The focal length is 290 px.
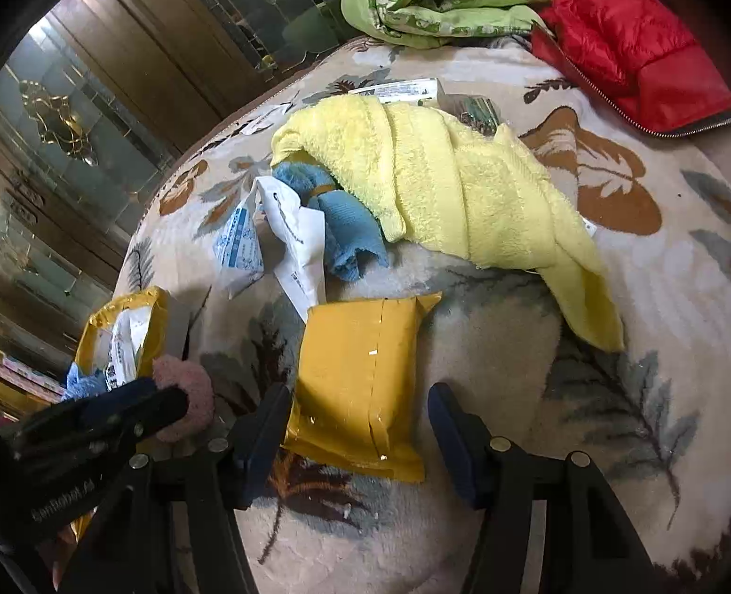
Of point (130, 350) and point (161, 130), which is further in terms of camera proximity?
point (161, 130)

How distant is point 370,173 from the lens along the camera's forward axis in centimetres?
13.7

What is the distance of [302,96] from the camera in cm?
37.9

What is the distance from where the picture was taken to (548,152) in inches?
5.93

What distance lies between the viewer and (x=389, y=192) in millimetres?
135

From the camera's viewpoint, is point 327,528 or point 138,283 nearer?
point 327,528

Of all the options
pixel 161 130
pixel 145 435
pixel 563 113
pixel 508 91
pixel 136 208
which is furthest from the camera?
pixel 136 208

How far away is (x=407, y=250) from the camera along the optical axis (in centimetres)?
16.4

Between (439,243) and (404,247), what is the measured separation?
2.8cm

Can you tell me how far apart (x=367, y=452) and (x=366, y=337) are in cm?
4.7

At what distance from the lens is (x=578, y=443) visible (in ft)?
0.281

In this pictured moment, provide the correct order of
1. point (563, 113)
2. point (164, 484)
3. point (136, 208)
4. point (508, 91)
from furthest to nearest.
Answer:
point (136, 208)
point (508, 91)
point (563, 113)
point (164, 484)

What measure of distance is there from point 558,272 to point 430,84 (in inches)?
5.99

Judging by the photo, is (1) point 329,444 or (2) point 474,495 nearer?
(2) point 474,495

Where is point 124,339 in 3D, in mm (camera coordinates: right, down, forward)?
(-195, 31, 174)

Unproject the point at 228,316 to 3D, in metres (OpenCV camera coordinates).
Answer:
(-0.099, 0.013, 0.195)

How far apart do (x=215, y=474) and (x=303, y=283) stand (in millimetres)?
100

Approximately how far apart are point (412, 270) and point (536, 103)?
0.211 m

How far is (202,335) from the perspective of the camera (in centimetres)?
19.7

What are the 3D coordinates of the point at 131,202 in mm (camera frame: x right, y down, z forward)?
(-936, -400, 847)

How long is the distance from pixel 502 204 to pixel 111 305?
339mm

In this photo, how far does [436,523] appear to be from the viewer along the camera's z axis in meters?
0.085

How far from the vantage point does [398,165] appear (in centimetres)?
13.0
